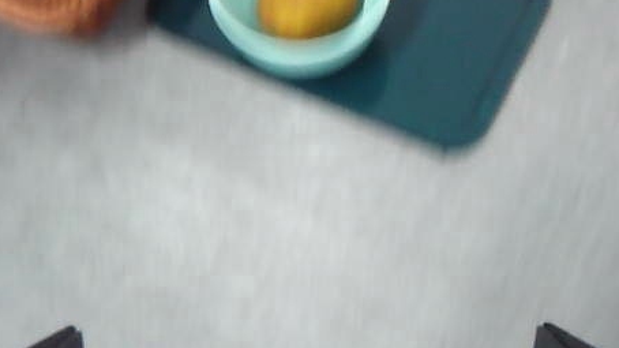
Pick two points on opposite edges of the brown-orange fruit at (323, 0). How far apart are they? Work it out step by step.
Physical span ≈ 6.7 cm
Opposite edges: (258, 0), (359, 0)
Span in pixels = 359 - 258 = 101 px
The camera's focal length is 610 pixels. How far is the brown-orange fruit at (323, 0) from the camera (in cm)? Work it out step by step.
Depth = focal length × physical span / span in pixels = 610 × 6.7 / 101 = 40.5 cm
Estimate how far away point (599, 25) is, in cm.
43.7
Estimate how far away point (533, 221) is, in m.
0.391
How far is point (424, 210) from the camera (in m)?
0.399
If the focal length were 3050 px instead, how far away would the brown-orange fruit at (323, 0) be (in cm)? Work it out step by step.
Depth = focal length × physical span / span in pixels = 3050 × 6.7 / 101 = 202.3 cm
